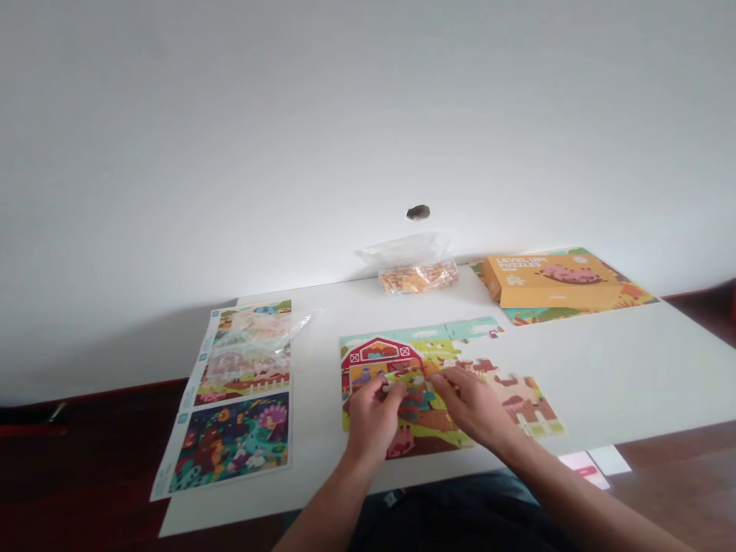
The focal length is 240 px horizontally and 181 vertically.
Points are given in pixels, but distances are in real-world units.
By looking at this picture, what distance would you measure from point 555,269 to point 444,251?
22.6cm

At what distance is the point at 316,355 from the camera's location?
0.454 m

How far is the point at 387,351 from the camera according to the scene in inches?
17.27

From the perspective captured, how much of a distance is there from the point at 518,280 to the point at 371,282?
308mm

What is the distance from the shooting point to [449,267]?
512 mm

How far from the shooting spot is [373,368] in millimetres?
421

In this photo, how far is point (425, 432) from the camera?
1.120ft

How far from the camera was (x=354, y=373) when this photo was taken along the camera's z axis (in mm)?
418

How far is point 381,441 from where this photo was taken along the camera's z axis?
27.8 cm

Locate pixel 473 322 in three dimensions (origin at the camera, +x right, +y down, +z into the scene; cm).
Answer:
(20.9, 12.0, 45.8)

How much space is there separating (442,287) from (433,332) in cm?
13.0

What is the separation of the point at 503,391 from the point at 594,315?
27.5cm

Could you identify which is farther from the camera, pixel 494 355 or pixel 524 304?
pixel 524 304

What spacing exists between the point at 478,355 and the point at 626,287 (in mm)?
389

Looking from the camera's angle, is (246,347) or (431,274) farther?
(431,274)

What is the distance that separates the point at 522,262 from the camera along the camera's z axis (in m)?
0.484

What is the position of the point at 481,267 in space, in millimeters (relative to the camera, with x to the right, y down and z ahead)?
(274, -26, 558)

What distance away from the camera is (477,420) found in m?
0.268

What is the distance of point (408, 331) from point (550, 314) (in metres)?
0.286

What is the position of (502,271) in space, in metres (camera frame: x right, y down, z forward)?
(0.278, -0.013, 0.472)
